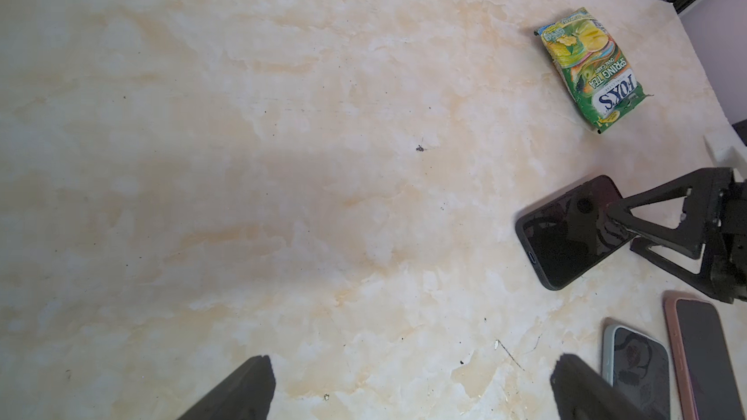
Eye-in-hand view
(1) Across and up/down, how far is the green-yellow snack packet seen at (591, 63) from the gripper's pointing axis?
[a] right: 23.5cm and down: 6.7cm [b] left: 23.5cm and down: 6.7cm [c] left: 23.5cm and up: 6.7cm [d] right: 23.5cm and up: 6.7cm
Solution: d
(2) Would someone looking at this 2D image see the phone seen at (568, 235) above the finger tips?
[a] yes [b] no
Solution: a
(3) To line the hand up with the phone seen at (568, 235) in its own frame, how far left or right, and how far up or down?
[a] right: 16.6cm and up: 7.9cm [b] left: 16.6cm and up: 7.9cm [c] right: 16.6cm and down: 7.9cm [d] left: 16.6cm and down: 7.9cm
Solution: c
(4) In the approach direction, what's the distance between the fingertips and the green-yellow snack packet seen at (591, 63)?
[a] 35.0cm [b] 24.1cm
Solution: a
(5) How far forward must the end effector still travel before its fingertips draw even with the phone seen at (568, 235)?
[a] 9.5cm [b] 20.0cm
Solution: b
